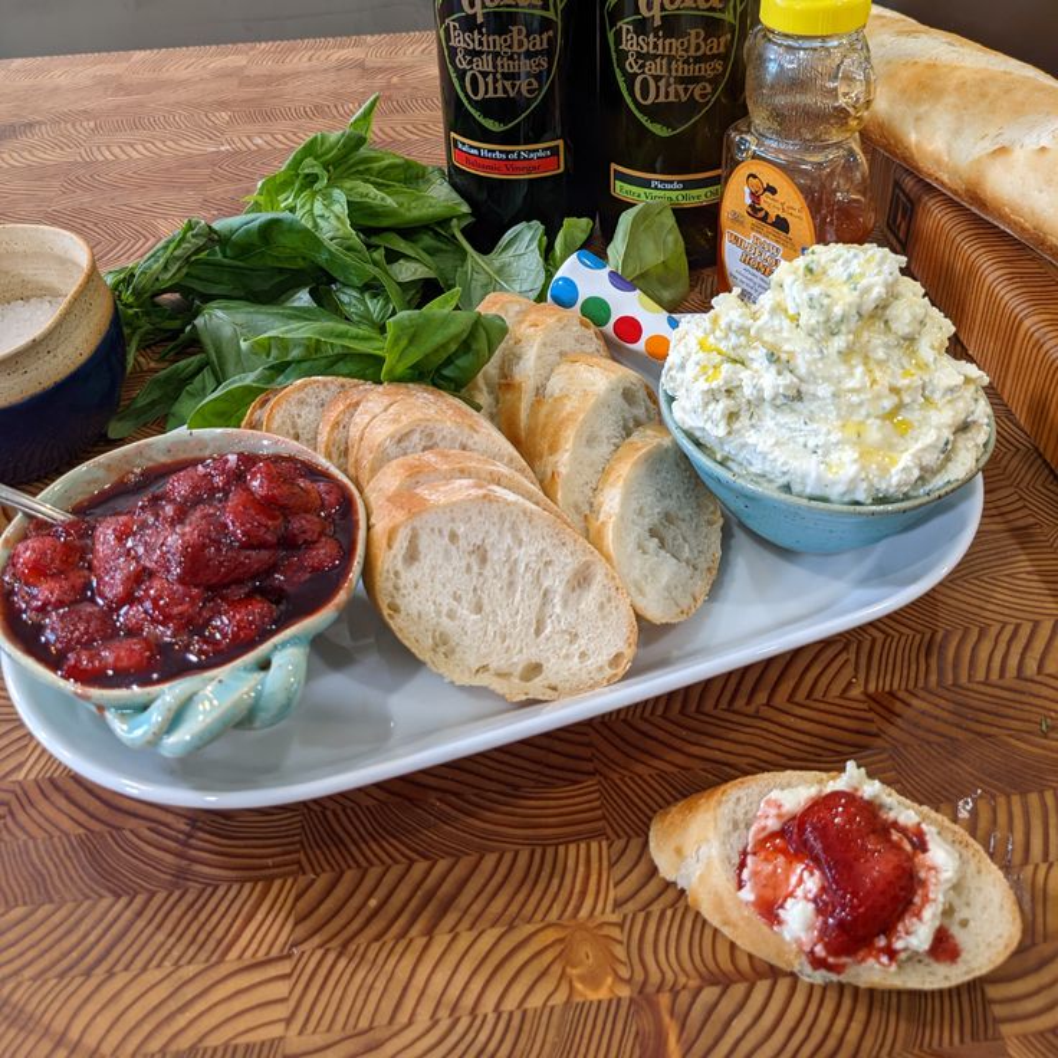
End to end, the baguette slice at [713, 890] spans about 11 cm.
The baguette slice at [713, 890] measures 6 cm across.
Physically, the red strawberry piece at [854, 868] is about 4 cm in length.
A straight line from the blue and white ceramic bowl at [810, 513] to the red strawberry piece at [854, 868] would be 11 cm long.
